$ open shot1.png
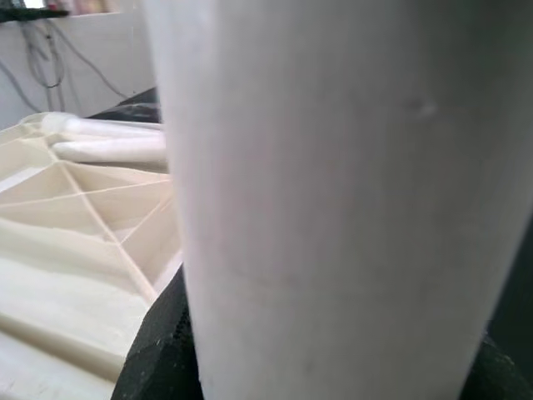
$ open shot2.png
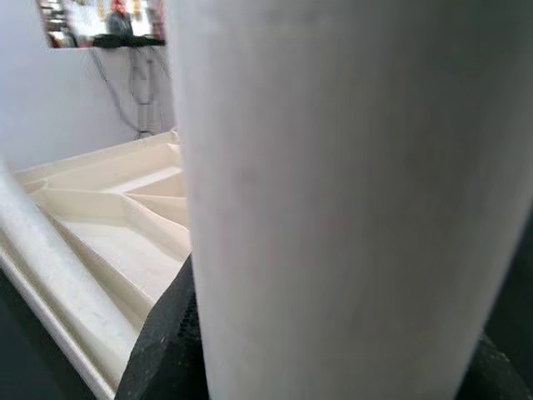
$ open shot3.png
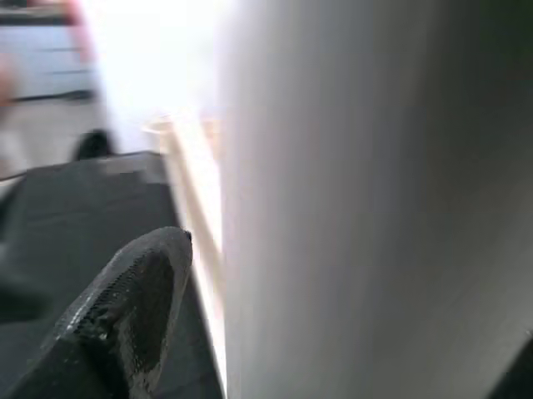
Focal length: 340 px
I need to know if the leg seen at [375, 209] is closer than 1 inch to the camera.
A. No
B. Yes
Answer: A. No
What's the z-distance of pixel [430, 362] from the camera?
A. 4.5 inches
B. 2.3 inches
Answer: B. 2.3 inches
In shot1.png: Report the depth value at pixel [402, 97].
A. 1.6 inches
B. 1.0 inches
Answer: A. 1.6 inches
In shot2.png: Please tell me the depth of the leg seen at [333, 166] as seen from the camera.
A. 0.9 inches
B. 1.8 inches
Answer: B. 1.8 inches
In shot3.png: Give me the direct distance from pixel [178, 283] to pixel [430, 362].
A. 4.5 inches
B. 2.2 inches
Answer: B. 2.2 inches
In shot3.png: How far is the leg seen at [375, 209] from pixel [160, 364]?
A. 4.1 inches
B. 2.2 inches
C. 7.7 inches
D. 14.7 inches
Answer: B. 2.2 inches
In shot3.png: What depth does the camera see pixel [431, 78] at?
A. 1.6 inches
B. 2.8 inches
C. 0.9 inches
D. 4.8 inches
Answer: A. 1.6 inches
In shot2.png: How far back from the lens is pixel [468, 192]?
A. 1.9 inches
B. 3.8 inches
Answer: A. 1.9 inches
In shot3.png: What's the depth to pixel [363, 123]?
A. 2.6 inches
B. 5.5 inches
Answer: A. 2.6 inches
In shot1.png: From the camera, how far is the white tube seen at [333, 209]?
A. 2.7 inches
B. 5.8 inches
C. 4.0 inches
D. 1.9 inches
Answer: D. 1.9 inches
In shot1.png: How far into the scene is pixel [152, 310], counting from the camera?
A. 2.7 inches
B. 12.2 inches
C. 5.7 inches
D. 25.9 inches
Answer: A. 2.7 inches
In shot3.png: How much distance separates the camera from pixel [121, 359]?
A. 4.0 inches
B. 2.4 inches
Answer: B. 2.4 inches
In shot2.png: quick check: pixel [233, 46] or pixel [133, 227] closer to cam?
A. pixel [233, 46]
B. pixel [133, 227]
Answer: A. pixel [233, 46]
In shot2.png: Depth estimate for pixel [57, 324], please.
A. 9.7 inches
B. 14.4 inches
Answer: A. 9.7 inches
